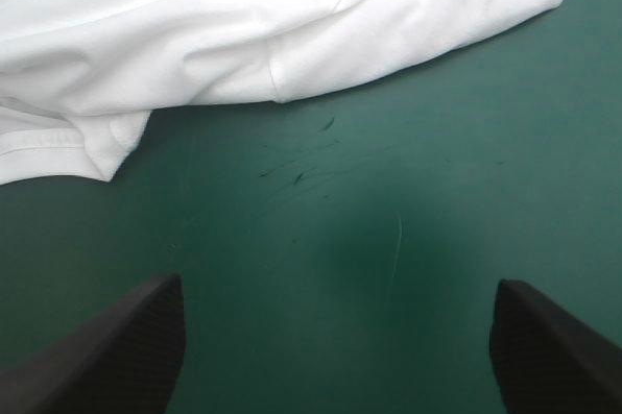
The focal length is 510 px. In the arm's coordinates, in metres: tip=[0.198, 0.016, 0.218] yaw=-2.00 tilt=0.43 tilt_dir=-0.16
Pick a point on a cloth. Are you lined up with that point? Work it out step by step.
Cloth: pixel (115, 35)
Going straight down, the gripper lands at: (369, 256)
Offset right in the image: about -0.116 m
Offset up in the image: about 0.103 m
Image right, in the arm's axes = (cos(yaw), sin(yaw)) = (cos(-2.00), sin(-2.00)) = (-0.416, -0.909)
Image up, in the arm's axes = (-sin(yaw), cos(yaw)) = (0.909, -0.416)
Move = offset right * image right + offset up * image up = -0.116 * (-0.416, -0.909) + 0.103 * (0.909, -0.416) = (0.142, 0.063) m
Goal = tip + move = (0.198, 0.016) + (0.142, 0.063) = (0.340, 0.079) m
Distance to move = sqrt(0.142^2 + 0.063^2) = 0.155 m
Lined up (within 0.02 m)? 0.155 >= 0.02, so no
